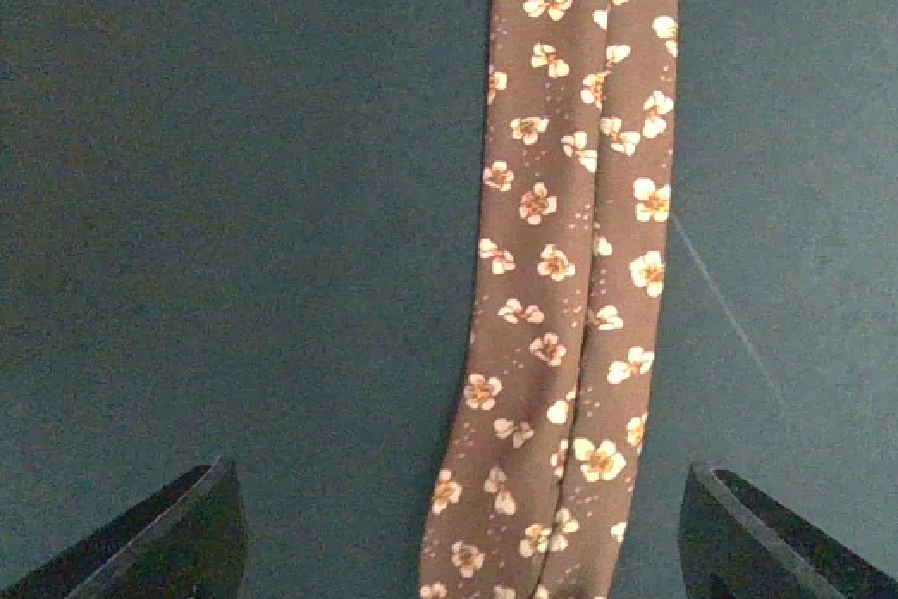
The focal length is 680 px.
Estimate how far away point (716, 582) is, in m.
0.082
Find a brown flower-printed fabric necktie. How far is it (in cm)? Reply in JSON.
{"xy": [530, 506], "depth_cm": 17.7}
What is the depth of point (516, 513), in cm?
17.8
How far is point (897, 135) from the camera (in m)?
0.168
